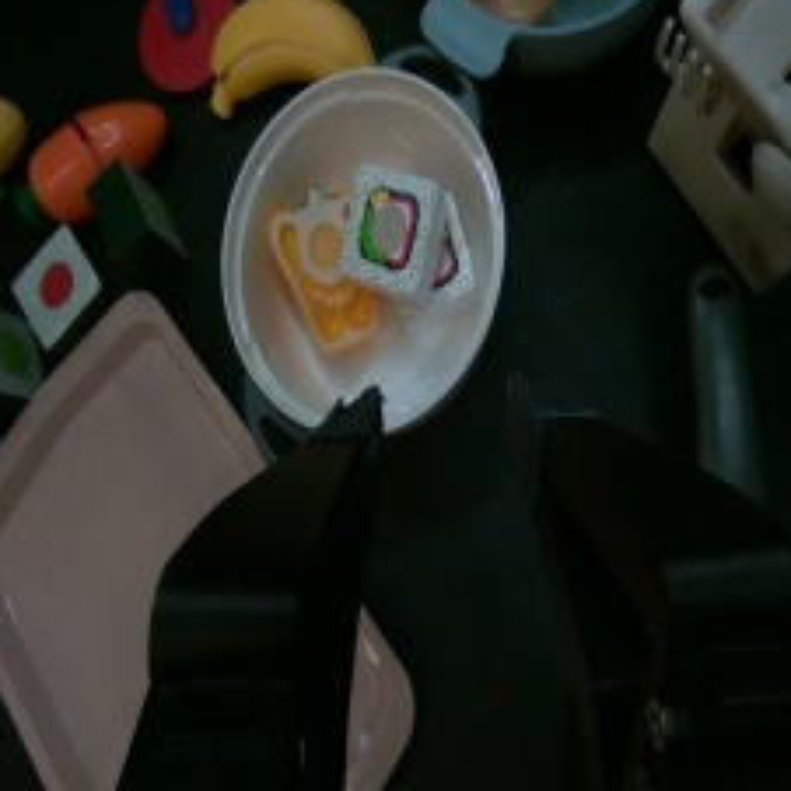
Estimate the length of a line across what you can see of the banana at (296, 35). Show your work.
Physical size ≈ 8.8 cm
Edge pixels: (212, 66), (353, 15)
Size in pixels = √((353 − 212)² + (66 − 15)²) = 150 px
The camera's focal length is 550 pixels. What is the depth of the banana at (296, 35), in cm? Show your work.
Depth = focal length × physical size ÷ size in pixels = 550 × 8.8 ÷ 150 = 32.3 cm
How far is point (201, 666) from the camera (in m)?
0.073
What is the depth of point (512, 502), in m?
0.268
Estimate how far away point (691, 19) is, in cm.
19.2
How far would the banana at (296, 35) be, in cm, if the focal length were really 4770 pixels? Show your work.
Depth = focal length × physical size ÷ size in pixels = 4770 × 8.8 ÷ 150 = 279.8 cm
